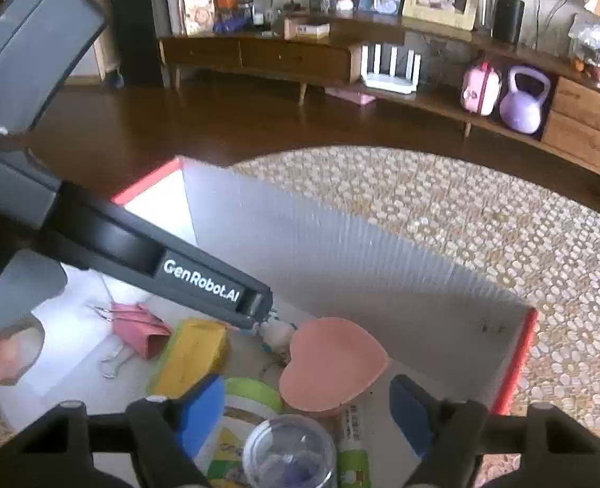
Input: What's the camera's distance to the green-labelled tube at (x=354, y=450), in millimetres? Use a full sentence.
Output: The green-labelled tube at (x=354, y=450) is at a depth of 209 mm.
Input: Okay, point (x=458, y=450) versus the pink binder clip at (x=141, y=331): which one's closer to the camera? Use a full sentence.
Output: Looking at point (x=458, y=450) and the pink binder clip at (x=141, y=331), the camera sits closer to point (x=458, y=450).
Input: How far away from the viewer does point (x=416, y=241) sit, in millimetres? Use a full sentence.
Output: The camera sees point (x=416, y=241) at a depth of 380 mm.
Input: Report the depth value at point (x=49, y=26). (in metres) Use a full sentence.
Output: The distance from the camera to point (x=49, y=26) is 0.080 m.
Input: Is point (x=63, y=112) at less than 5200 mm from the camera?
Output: yes
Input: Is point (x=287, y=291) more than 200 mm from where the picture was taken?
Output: yes
